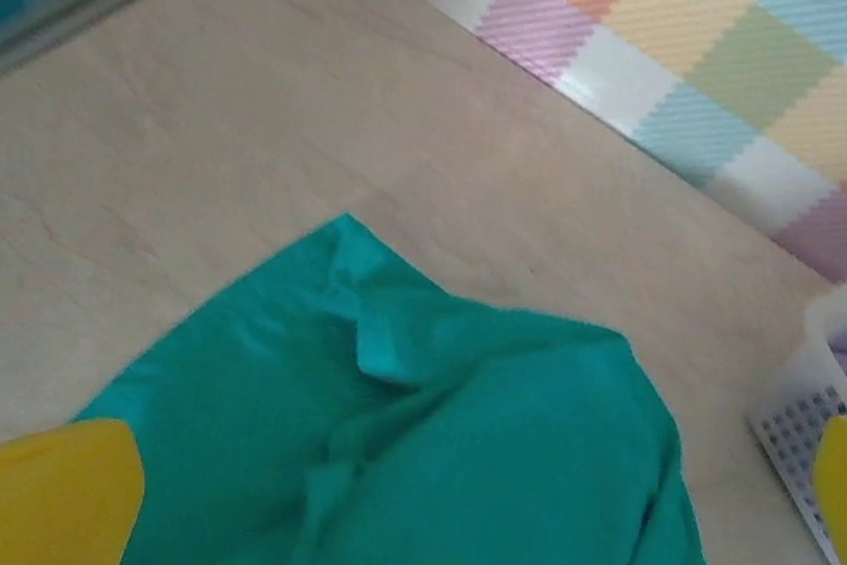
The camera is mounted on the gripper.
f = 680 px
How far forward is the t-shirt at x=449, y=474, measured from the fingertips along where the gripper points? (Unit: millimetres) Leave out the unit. 145
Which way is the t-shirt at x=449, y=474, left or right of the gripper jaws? left
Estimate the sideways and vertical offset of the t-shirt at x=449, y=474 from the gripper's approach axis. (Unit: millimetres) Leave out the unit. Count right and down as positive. [-10, 167]
